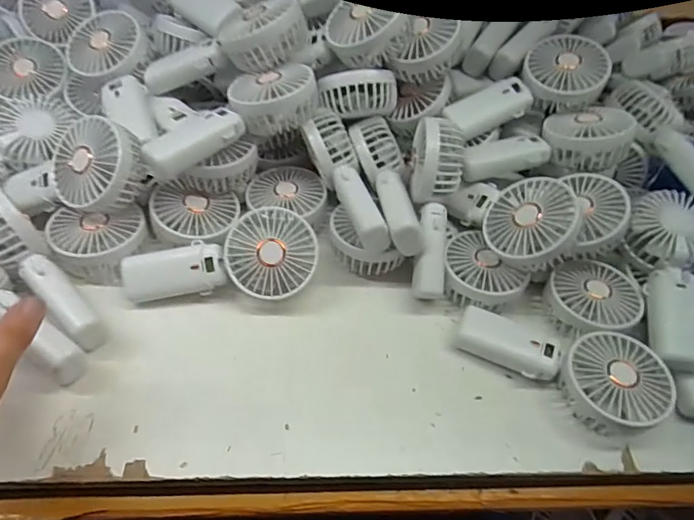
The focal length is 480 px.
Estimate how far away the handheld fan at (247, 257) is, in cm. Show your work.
Opposite edges: (123, 259), (319, 256)
Physical size ≈ 18.5 cm
Size in pixels = √((319 - 123)² + (259 - 256)²) = 196 px
Distance = focal length × physical size / size in pixels = 480 × 18.5 / 196 = 45.3 cm
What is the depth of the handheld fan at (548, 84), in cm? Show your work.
Opposite edges: (442, 111), (612, 66)
Physical size ≈ 19.6 cm
Size in pixels = √((612 - 442)² + (111 - 66)²) = 176 px
Distance = focal length × physical size / size in pixels = 480 × 19.6 / 176 = 53.5 cm
